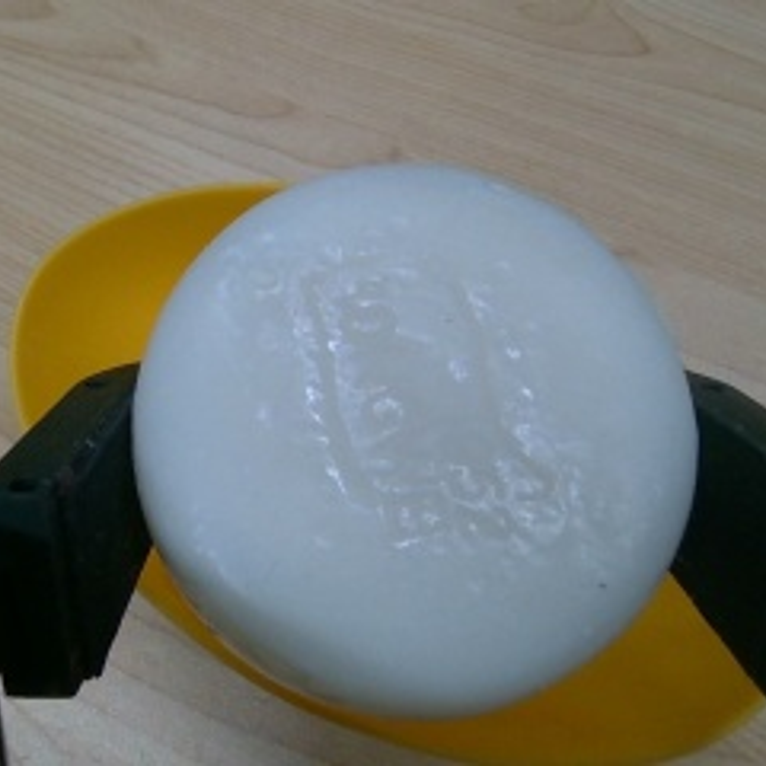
The span of the round white soap bar @ (416,422) from edge to edge is 2.4 in.
The distance between the lens and the yellow bowl @ (659,694) is 3.6 in.
Judging by eye, the round white soap bar @ (416,422) is 2.8 in from the camera.
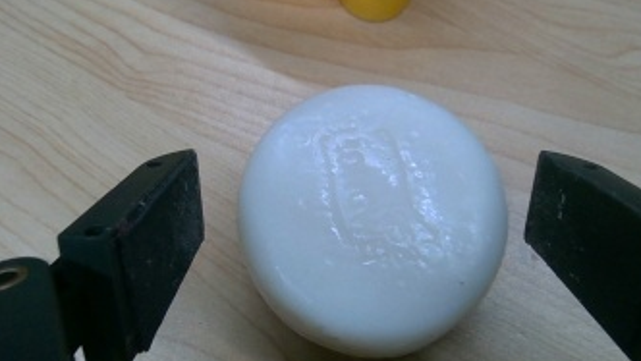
The distance between the lens and the round white soap bar @ (373,207) is 3.7 in.
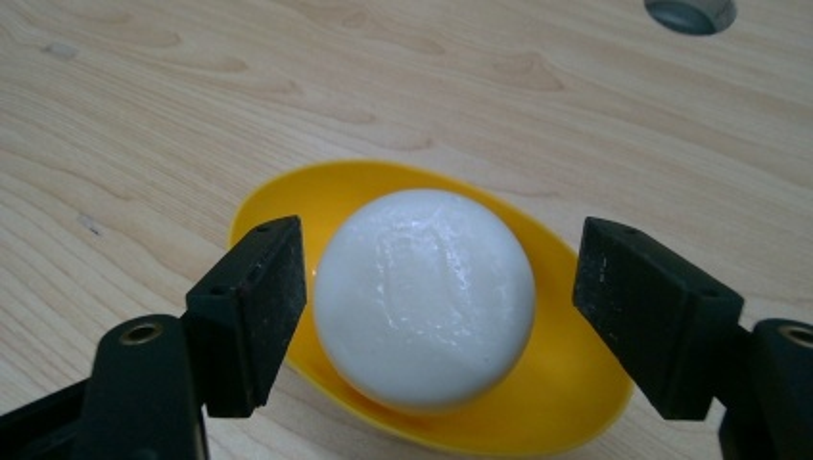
The distance between the lens and the yellow bowl @ (560,397) is 4.7 in.
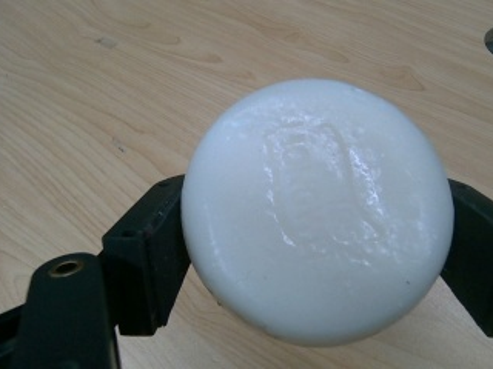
The distance between the lens and the round white soap bar @ (318,203) is 2.9 in.
